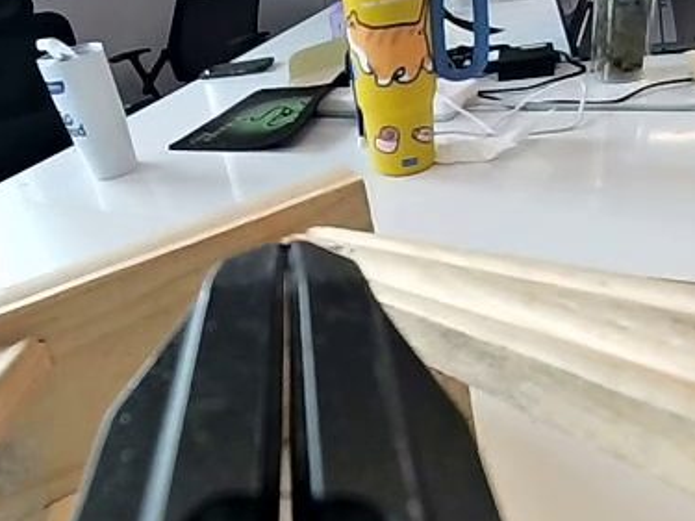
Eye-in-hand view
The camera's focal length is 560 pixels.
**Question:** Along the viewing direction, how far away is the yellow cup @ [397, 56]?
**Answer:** It's roughly 537 mm from the lens.

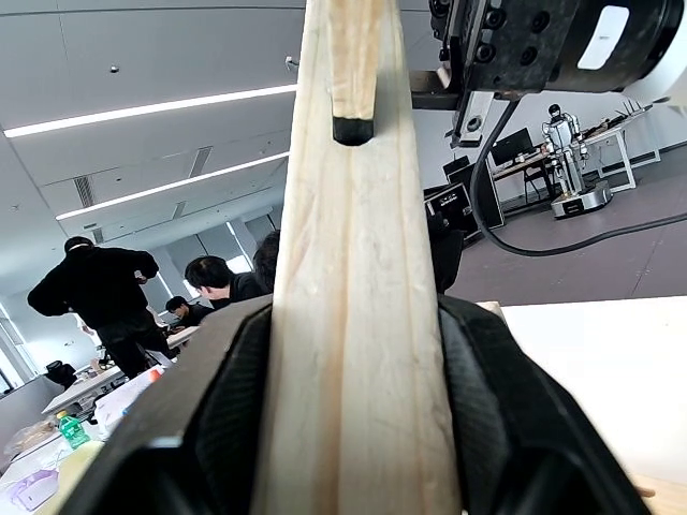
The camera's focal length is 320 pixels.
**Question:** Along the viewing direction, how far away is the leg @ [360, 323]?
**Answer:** It's roughly 76 mm from the lens.

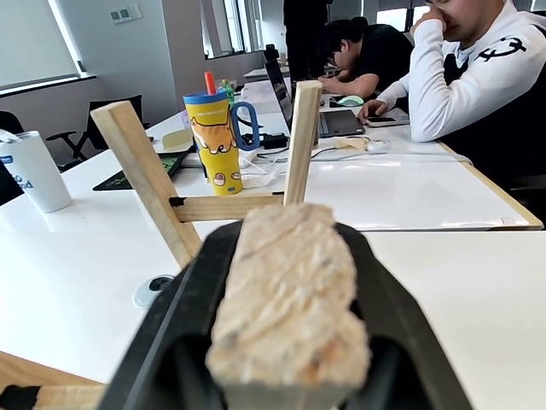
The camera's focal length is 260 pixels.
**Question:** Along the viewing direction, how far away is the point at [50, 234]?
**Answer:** It's roughly 517 mm from the lens.

